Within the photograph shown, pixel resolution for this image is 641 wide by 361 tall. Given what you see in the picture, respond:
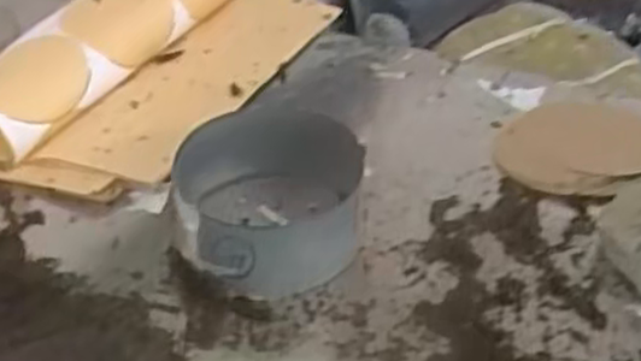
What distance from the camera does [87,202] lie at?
0.978 m

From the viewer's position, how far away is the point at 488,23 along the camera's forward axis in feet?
4.844

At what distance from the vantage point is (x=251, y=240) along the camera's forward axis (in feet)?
2.686

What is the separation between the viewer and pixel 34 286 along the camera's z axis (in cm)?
87.7

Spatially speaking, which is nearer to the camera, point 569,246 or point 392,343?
point 392,343

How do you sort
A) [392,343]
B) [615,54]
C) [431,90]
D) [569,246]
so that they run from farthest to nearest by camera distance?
[615,54] > [431,90] > [569,246] > [392,343]

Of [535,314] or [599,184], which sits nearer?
[535,314]

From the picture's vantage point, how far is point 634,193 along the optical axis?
921 mm

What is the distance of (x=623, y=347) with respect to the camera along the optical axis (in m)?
0.798

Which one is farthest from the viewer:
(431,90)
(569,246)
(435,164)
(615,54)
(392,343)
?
(615,54)

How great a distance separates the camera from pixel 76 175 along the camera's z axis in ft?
3.291

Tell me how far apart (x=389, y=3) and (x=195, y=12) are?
97.5cm

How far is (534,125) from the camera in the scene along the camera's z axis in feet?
3.406

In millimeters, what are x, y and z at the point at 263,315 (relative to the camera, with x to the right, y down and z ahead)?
(-53, 125, 847)

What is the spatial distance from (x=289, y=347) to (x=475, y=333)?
16.5 cm

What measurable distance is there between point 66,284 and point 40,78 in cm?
35.7

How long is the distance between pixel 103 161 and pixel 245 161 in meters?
0.164

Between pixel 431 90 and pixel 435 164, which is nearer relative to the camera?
pixel 435 164

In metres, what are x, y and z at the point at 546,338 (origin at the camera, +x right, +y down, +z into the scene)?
(0.199, 0.139, 0.809)

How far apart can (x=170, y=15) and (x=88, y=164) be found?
26.7cm

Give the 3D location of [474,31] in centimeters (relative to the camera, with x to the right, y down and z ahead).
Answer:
(24.3, -23.5, 145.6)

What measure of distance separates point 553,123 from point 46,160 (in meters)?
0.570

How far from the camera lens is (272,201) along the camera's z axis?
0.963 m
